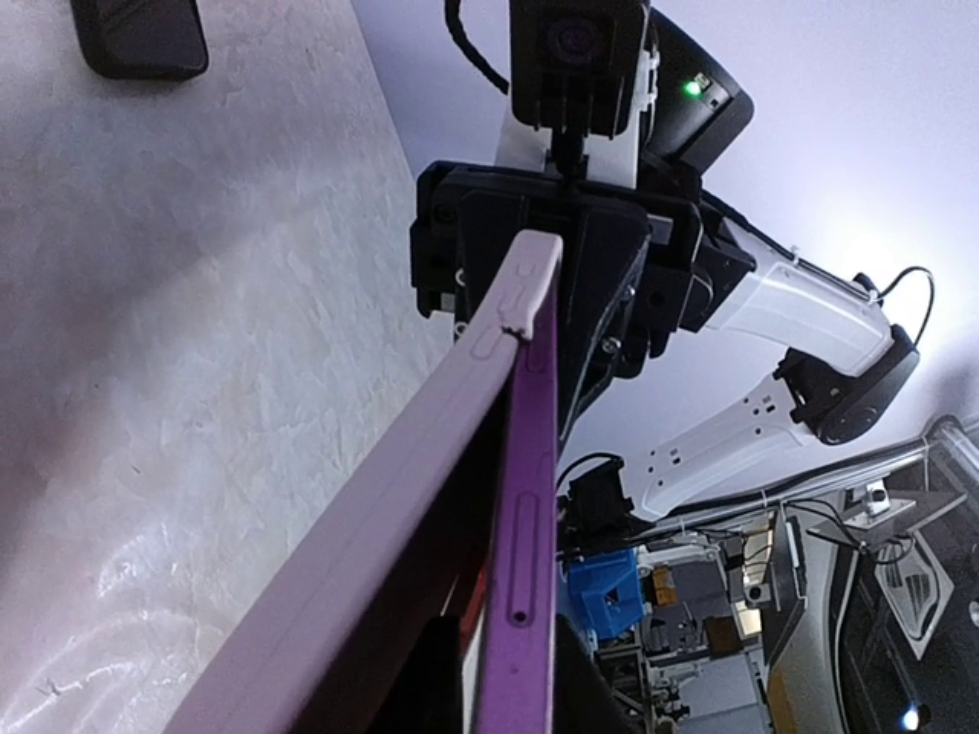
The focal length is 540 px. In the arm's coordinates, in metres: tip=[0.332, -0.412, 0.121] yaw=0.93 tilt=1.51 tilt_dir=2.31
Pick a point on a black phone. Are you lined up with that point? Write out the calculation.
Black phone: at (133, 38)
Where the gripper would land, going straight down: (127, 649)
Gap right in the picture ≈ -0.148 m
Gap up in the picture ≈ 0.155 m
Picture right, in the arm's axes = (cos(yaw), sin(yaw)) = (cos(0.93), sin(0.93)) = (0.598, 0.802)
Picture up, in the arm's axes = (-sin(yaw), cos(yaw)) = (-0.802, 0.598)
Move = gap right × picture right + gap up × picture up = -0.148 × (0.598, 0.802) + 0.155 × (-0.802, 0.598) = (-0.213, -0.026) m
Goal = tip + move = (0.332, -0.412) + (-0.213, -0.026) = (0.119, -0.438) m
Distance to move = √((-0.213)² + (-0.026)²) = 0.215 m
Lined up (within 0.02 m)? 0.215 ≥ 0.02, so no
